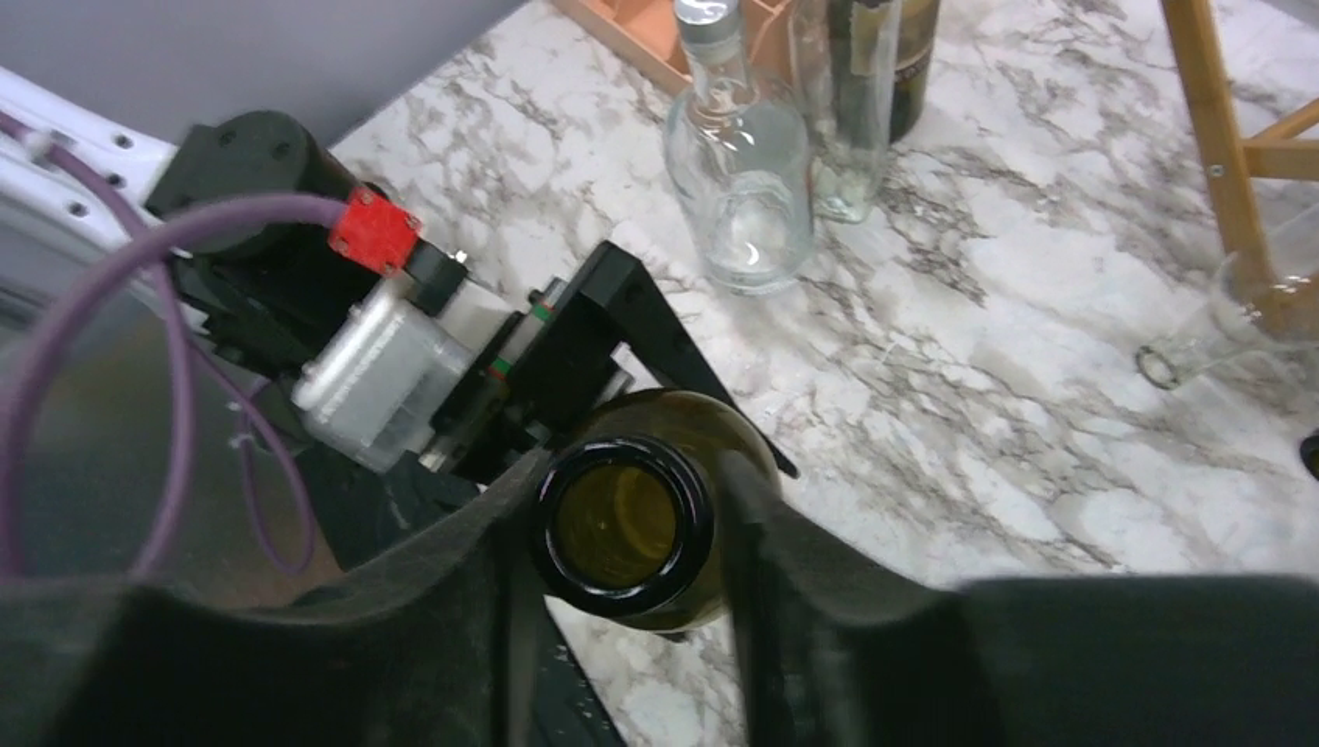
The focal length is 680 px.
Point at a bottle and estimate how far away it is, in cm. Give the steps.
Location: (734, 128)
Edge pixels: (664, 149), (807, 143)
Apparent span = sqrt((807 - 664)**2 + (149 - 143)**2) = 143 px
Real span ~ 8.6 cm
Distance = focal length * real span / apparent span = 680 * 8.6 / 143 = 40.9 cm
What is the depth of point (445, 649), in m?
0.07
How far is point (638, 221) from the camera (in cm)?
57.3
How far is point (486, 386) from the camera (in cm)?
22.7
